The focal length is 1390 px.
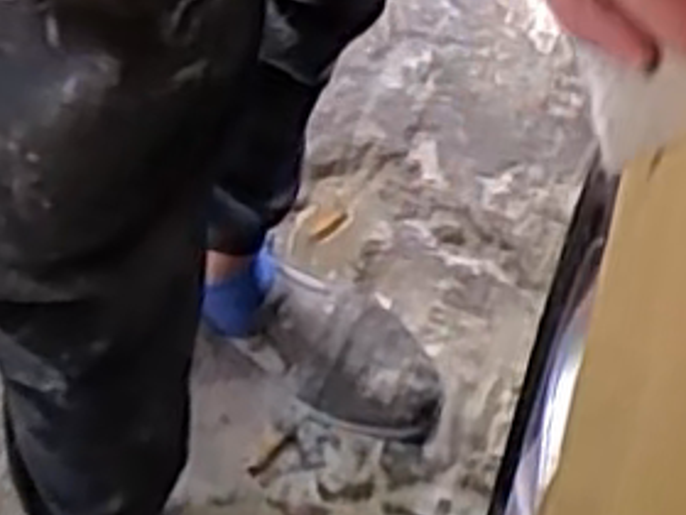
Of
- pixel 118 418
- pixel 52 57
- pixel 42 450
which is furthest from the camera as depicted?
pixel 42 450

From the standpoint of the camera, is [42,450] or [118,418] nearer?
[118,418]

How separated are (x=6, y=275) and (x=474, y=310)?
0.574 meters

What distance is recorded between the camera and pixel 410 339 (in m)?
1.136

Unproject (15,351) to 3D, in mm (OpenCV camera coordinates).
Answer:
(-185, 53, 783)

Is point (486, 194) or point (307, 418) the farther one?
point (486, 194)

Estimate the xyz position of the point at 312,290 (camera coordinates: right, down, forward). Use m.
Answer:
(-0.025, 0.027, 1.138)

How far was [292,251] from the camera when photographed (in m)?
1.219

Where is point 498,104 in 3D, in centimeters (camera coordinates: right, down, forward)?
(14.5, -14.3, 129.7)

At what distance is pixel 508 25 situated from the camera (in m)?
1.344

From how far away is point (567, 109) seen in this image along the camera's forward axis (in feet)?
4.283

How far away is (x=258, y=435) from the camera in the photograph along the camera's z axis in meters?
1.133

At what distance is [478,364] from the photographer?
1174 mm

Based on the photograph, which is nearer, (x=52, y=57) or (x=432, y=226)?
(x=52, y=57)

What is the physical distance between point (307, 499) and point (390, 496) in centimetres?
6.5

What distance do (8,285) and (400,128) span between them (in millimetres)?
641

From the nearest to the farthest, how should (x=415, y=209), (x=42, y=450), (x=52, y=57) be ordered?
(x=52, y=57)
(x=42, y=450)
(x=415, y=209)

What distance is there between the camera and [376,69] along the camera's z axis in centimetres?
132.7

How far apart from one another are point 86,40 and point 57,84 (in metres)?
0.036

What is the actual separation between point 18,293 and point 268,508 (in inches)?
17.31

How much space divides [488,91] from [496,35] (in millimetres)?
68

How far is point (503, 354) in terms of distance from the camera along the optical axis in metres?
1.186

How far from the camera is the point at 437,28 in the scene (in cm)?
134.6
